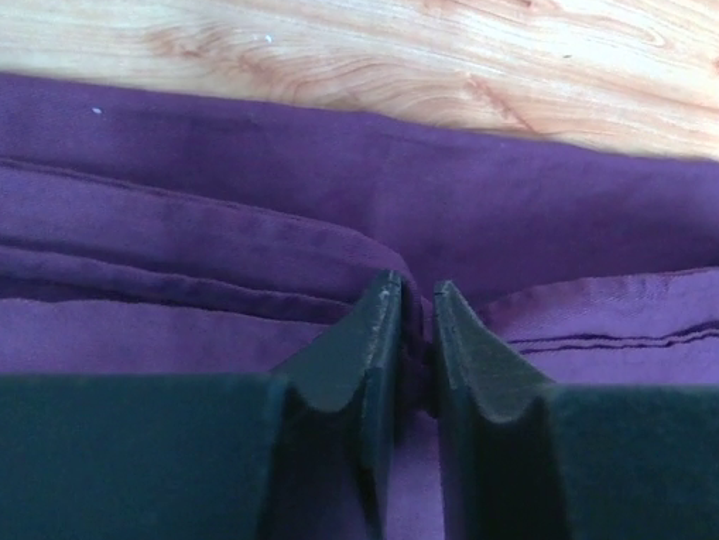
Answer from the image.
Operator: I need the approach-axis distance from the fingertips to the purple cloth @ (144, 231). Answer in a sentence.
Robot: Counting only the direction the gripper points, the purple cloth is ahead of the jaw tips by 0.8 cm.
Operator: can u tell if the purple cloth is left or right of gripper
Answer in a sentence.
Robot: Relative to the gripper, the purple cloth is on the left.
